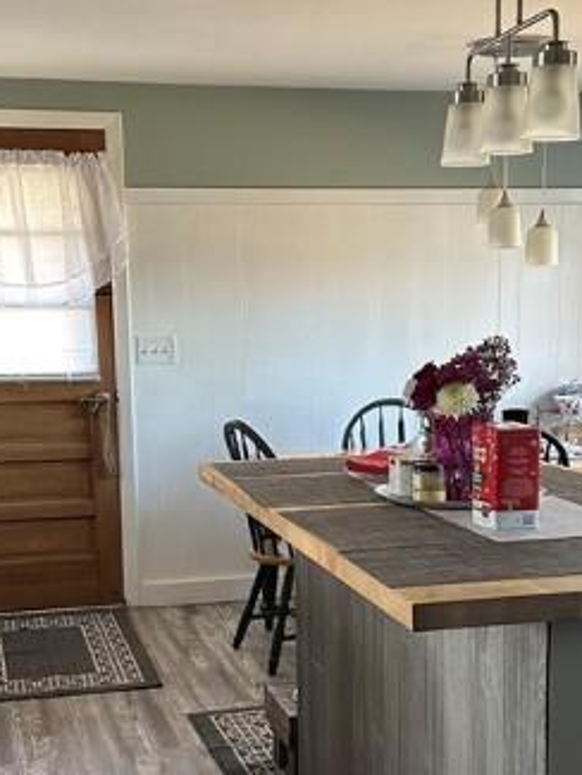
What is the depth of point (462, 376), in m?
2.727
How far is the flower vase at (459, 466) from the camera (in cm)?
279.3
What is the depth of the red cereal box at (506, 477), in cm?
250.6
